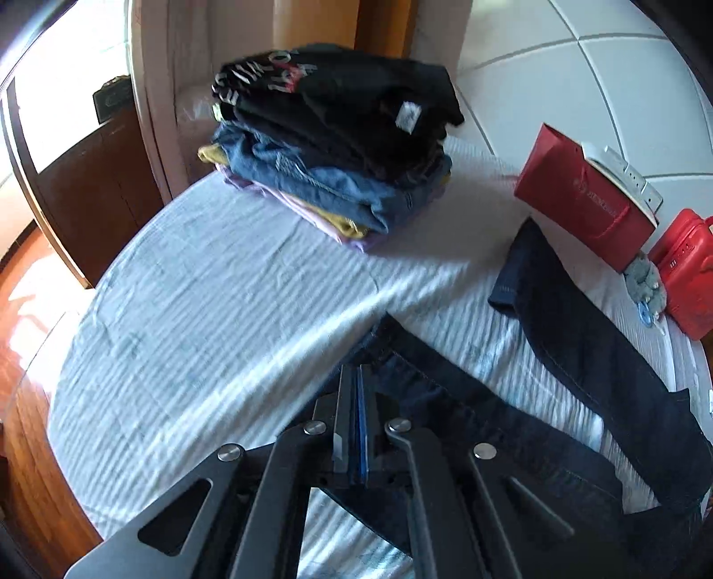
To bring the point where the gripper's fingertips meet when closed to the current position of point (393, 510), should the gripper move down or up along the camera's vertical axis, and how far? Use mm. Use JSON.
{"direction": "down", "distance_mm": 115}

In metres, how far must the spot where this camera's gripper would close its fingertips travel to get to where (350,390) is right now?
0.029

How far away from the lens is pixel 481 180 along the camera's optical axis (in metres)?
0.447

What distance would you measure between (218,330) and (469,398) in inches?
9.41

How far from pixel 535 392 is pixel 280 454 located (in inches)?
10.48

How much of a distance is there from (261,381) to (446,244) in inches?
10.48

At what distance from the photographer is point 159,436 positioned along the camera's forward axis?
172 millimetres

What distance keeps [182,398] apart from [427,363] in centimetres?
22.1

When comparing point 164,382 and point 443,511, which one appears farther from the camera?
point 164,382

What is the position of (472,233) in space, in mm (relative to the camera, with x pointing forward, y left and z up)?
(350, -167, 98)

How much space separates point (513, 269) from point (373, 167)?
18.5 centimetres

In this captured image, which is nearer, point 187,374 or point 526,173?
point 187,374

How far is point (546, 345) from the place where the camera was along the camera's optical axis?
0.239 m

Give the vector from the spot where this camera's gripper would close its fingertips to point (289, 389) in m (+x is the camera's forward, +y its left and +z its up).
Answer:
(0.084, 0.051, -0.036)

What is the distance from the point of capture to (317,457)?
72 mm

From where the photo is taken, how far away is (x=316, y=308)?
0.260 metres

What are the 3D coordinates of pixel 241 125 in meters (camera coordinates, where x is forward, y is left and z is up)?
(0.276, 0.142, 0.227)

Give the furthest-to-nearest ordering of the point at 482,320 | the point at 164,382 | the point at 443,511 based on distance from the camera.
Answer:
1. the point at 482,320
2. the point at 164,382
3. the point at 443,511

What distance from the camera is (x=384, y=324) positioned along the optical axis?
0.256m

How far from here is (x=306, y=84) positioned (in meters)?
0.198

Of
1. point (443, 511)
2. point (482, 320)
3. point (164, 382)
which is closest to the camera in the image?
point (443, 511)

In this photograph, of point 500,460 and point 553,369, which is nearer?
point 500,460

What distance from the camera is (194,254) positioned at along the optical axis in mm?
286

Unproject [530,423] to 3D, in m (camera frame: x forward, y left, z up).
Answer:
(0.202, -0.168, -0.113)

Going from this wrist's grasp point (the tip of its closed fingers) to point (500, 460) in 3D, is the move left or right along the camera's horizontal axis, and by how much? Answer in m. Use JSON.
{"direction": "right", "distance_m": 0.041}

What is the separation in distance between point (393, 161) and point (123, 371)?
0.342 m

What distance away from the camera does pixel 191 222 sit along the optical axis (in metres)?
0.318
